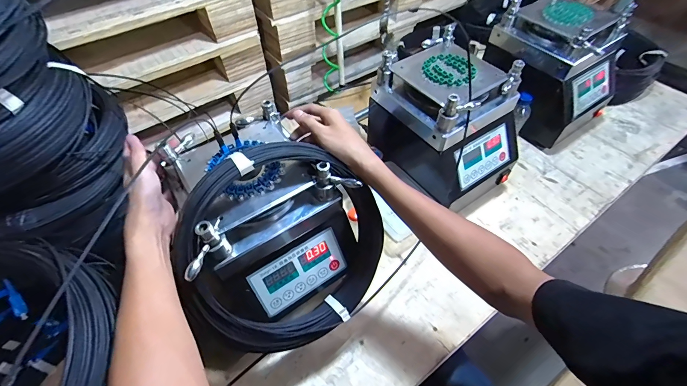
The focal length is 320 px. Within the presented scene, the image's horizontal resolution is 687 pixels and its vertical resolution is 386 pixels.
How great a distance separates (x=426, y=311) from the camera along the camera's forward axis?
0.622 m

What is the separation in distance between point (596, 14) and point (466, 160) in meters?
0.488

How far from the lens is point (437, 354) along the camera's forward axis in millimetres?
576

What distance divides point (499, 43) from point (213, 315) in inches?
36.09

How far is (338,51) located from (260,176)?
66.6cm

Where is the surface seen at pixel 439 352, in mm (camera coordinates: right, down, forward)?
(176, 291, 577)

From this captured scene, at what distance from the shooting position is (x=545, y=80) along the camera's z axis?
29.50 inches

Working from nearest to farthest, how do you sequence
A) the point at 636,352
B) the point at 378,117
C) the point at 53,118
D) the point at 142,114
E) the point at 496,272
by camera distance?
the point at 636,352 < the point at 496,272 < the point at 53,118 < the point at 378,117 < the point at 142,114

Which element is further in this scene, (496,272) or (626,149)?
(626,149)

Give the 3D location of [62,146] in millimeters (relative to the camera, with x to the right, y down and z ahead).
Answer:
(-444, -73, 500)

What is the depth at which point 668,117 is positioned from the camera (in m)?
0.946

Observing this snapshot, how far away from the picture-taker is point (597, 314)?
0.976ft

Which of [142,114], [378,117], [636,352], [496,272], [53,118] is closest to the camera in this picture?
[636,352]

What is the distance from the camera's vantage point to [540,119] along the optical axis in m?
0.878

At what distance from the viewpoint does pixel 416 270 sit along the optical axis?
67.6 centimetres

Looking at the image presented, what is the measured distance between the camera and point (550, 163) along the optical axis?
852 mm

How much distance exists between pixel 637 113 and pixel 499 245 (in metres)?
0.947

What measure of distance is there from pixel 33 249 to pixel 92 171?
0.764 ft

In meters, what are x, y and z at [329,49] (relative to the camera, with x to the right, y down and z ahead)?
(-0.045, -0.471, 1.037)

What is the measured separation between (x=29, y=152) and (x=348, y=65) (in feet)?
3.079

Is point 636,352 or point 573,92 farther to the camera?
point 573,92

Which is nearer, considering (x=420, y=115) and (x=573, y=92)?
(x=420, y=115)

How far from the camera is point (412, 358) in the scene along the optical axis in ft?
1.874
